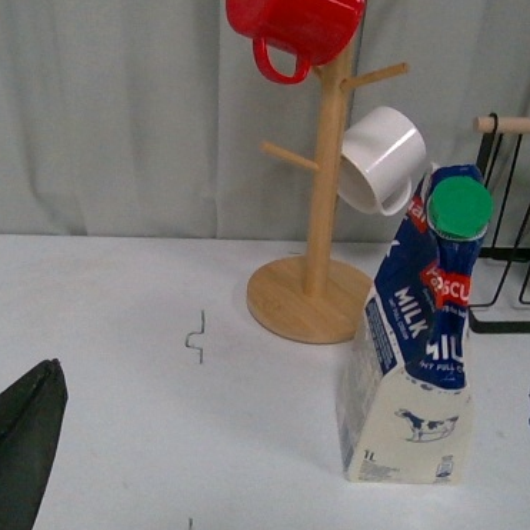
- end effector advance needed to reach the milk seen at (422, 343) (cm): 16.3
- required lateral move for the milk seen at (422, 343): right
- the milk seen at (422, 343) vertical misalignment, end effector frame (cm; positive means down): 13.0
